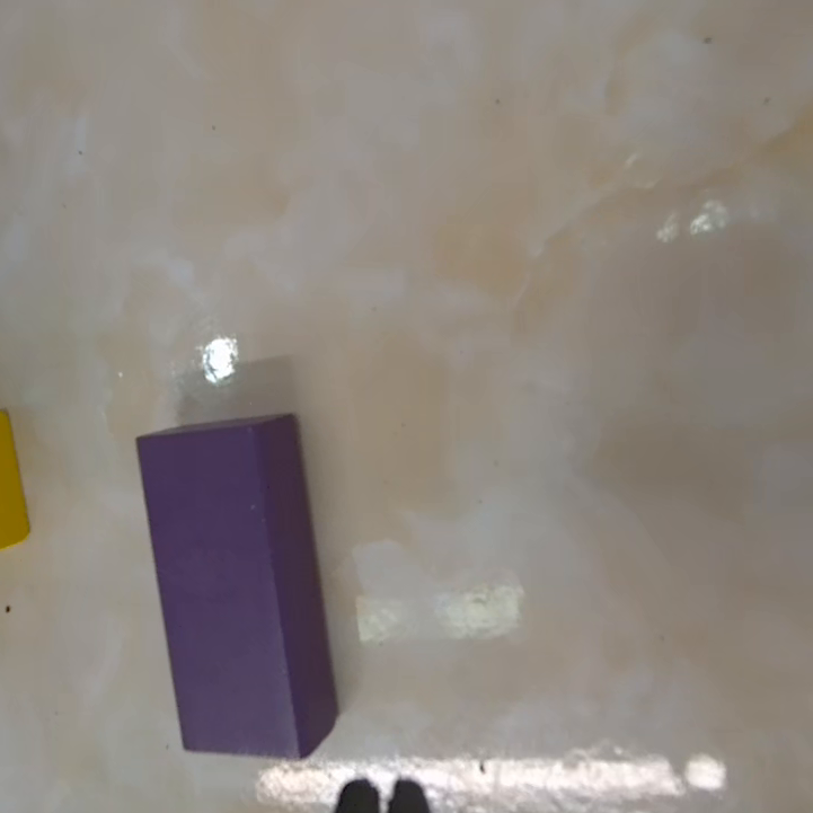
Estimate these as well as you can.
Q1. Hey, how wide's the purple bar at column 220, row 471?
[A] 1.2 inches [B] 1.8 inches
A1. A

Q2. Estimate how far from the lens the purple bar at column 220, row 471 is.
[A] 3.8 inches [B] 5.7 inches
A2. B

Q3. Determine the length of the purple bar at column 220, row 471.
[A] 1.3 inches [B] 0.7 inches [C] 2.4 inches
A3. C

